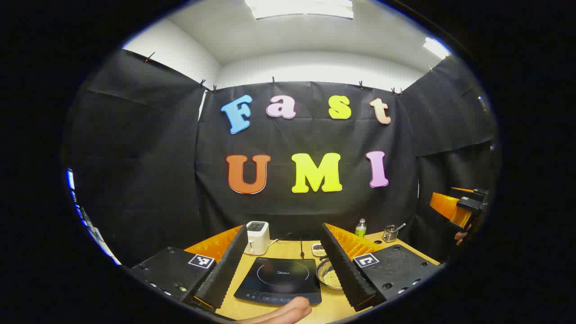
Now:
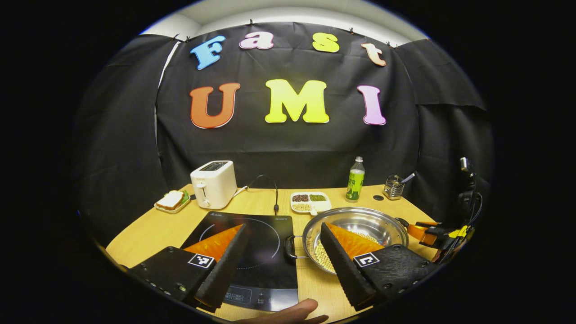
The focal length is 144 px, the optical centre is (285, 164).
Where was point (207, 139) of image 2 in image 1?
[243, 202]
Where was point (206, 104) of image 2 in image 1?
[241, 172]
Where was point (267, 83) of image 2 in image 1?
[292, 157]
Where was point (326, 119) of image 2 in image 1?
[340, 188]
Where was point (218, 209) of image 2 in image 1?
[260, 255]
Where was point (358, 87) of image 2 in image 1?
[366, 154]
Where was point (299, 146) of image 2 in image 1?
[318, 209]
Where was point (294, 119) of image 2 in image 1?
[315, 189]
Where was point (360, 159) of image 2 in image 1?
[363, 220]
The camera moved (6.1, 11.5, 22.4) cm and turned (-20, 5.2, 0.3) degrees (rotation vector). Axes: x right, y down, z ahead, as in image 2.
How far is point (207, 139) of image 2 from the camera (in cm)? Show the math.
Match in image 1: (243, 202)
Lens distortion: too large to triangulate
Depth ≈ 68.4 cm
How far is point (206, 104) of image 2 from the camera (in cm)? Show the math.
Match in image 1: (241, 172)
Lens distortion: too large to triangulate
Depth ≈ 63.6 cm
